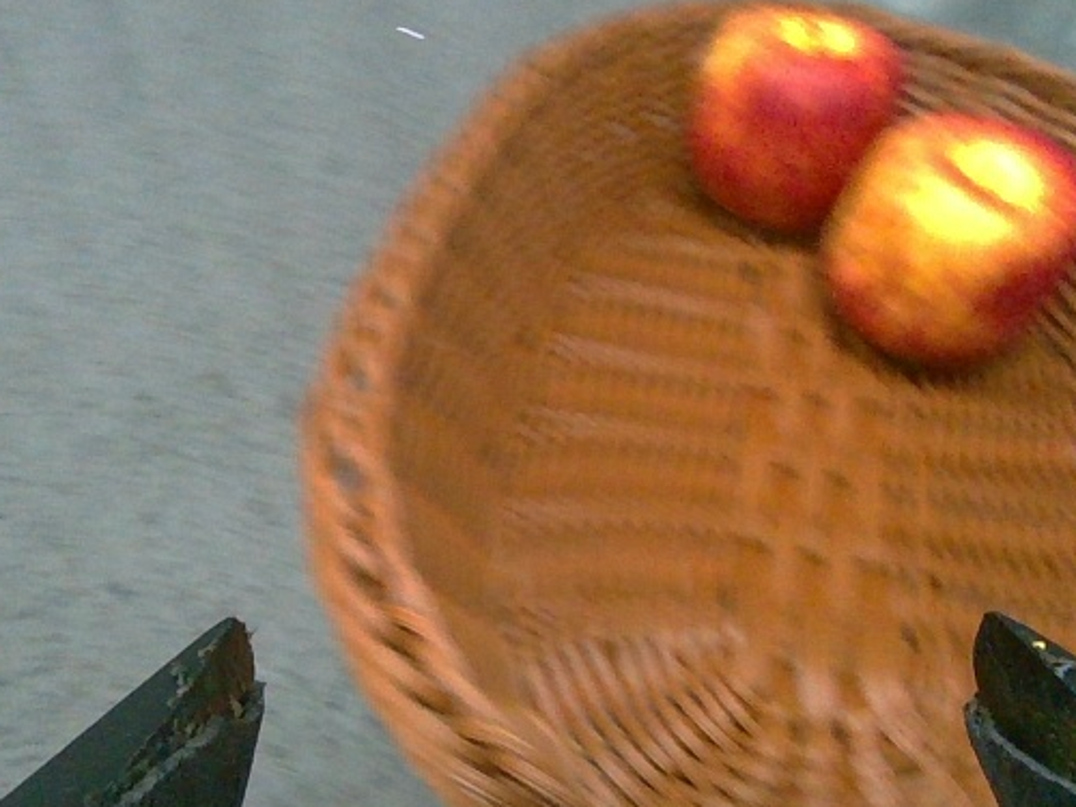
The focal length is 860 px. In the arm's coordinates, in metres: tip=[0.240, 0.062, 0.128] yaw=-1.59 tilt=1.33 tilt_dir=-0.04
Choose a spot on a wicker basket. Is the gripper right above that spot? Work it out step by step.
Wicker basket: pixel (661, 558)
Where the gripper would land: (555, 770)
Error right in the image ≈ 0.039 m
Error up in the image ≈ 0.091 m
Image right, in the arm's axes = (cos(yaw), sin(yaw)) = (cos(-1.59), sin(-1.59)) = (-0.019, -1.000)
Image up, in the arm's axes = (-sin(yaw), cos(yaw)) = (1.000, -0.019)
Move = error right · image right + error up · image up = 0.039 · (-0.019, -1.000) + 0.091 · (1.000, -0.019) = (0.090, -0.041) m
New position = tip + move = (0.240, 0.062) + (0.090, -0.041) = (0.330, 0.021) m
Distance to move = √(0.090² + (-0.041)²) = 0.099 m
Lined up (within 0.02 m)? 0.099 ≥ 0.02, so no
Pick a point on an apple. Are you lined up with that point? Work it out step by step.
Apple: pixel (795, 85)
Where the gripper would land: (555, 770)
Error right in the image ≈ 0.081 m
Error up in the image ≈ 0.225 m
Image right, in the arm's axes = (cos(yaw), sin(yaw)) = (cos(-1.59), sin(-1.59)) = (-0.019, -1.000)
Image up, in the arm's axes = (-sin(yaw), cos(yaw)) = (1.000, -0.019)
Move = error right · image right + error up · image up = 0.081 · (-0.019, -1.000) + 0.225 · (1.000, -0.019) = (0.223, -0.085) m
New position = tip + move = (0.240, 0.062) + (0.223, -0.085) = (0.463, -0.023) m
Distance to move = √(0.223² + (-0.085)²) = 0.239 m
Lined up (within 0.02 m)? 0.239 ≥ 0.02, so no
